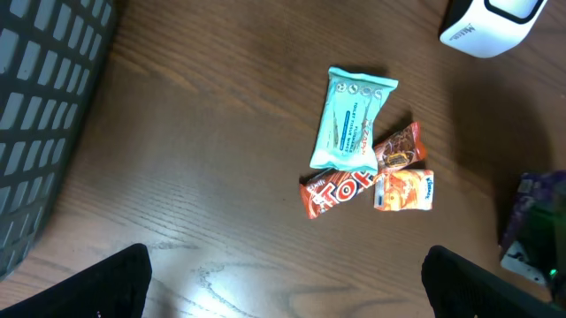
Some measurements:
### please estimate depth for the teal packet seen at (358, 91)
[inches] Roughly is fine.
Somewhere near 14 in.

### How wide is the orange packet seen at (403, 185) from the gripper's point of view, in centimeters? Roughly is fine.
5 cm or so.

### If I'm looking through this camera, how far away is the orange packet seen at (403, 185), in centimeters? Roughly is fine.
37 cm from the camera.

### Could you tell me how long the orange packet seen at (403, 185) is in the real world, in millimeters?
I'd say 74 mm.

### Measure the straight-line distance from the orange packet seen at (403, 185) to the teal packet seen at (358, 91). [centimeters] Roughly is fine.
approx 14 cm

